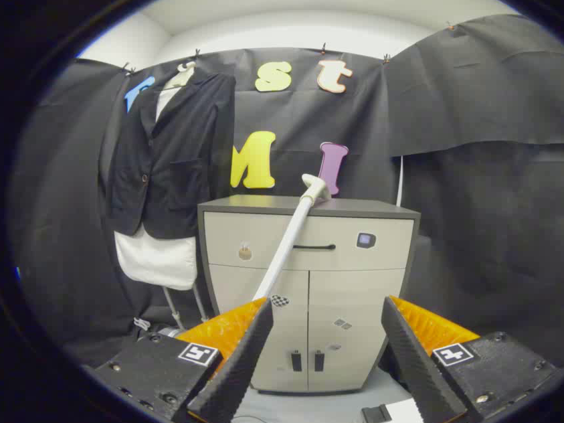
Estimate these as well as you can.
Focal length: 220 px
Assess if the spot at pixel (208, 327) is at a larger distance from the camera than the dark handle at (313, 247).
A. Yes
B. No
B

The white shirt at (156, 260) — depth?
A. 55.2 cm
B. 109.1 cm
A

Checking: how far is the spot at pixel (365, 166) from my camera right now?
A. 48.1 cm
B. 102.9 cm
B

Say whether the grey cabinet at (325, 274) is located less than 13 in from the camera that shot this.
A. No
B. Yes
A

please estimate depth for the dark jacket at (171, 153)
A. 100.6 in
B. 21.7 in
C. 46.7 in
B

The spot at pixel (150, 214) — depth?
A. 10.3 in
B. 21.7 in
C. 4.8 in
B

